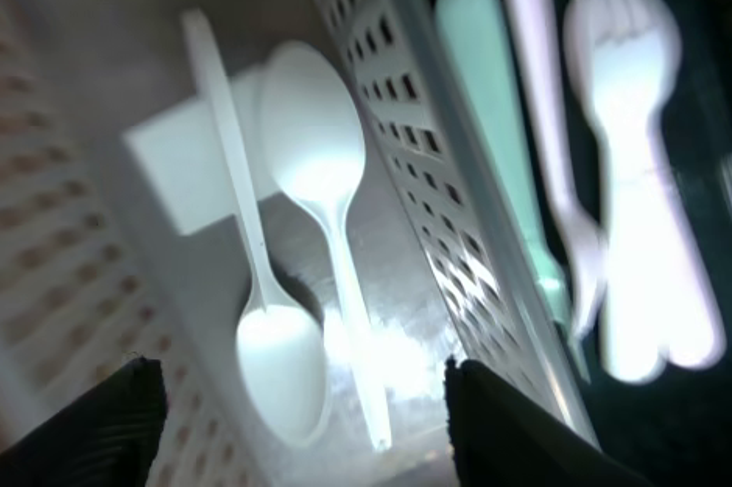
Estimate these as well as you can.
Compared with the fingertips, the spoon seen at column 281, row 333 sits off to the side by 0.7 centimetres left.
The camera's distance to the spoon seen at column 281, row 333 comes out to 20.9 centimetres.
